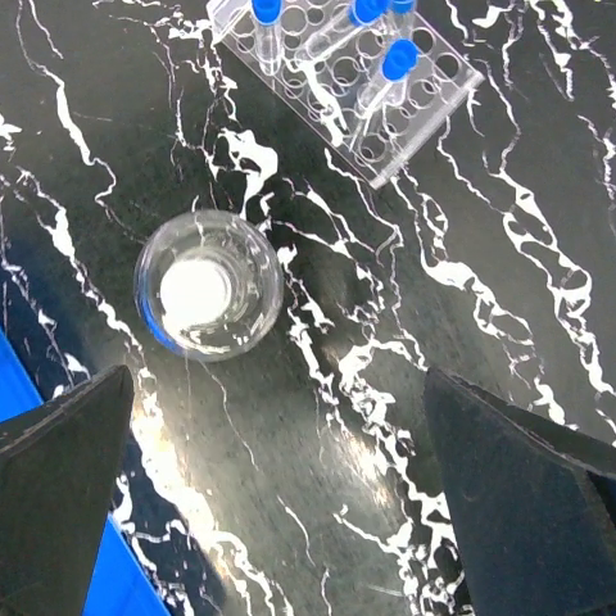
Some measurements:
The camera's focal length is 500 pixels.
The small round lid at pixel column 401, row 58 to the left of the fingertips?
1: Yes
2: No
2
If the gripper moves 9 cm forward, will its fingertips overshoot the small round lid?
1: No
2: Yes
1
